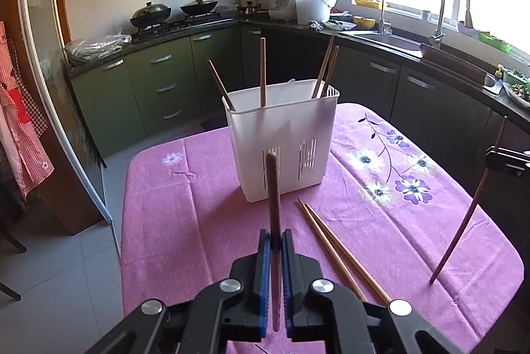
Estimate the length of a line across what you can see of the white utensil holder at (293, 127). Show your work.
Actual size ≈ 16.2 cm
Opposite edges: (278, 84), (299, 189)
Size in the image = √((299 − 278)² + (189 − 84)²) = 107 px
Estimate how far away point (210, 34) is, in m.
1.525
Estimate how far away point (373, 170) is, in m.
0.428
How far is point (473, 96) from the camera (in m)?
0.623
